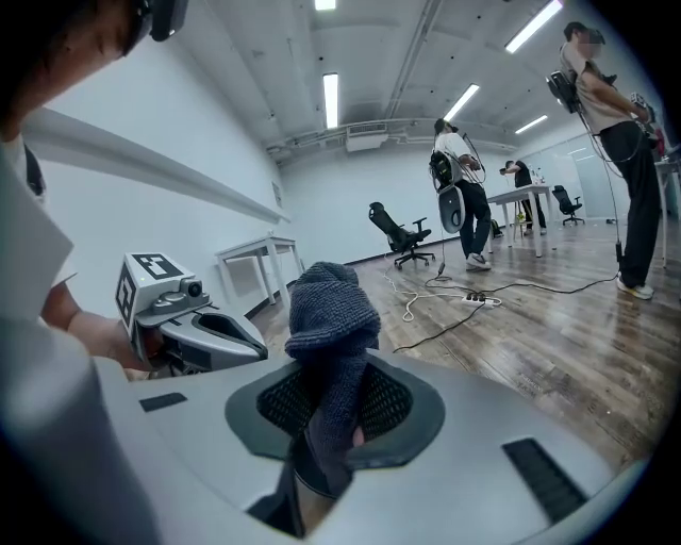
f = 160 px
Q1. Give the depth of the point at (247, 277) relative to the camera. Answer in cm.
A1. 180.6 cm

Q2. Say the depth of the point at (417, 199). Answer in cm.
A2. 355.4 cm

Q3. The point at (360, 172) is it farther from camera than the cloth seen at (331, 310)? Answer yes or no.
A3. yes

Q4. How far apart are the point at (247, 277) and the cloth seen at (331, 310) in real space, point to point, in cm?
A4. 205.2 cm

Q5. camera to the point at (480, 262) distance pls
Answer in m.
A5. 1.354 m

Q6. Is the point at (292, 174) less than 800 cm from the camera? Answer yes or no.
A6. yes

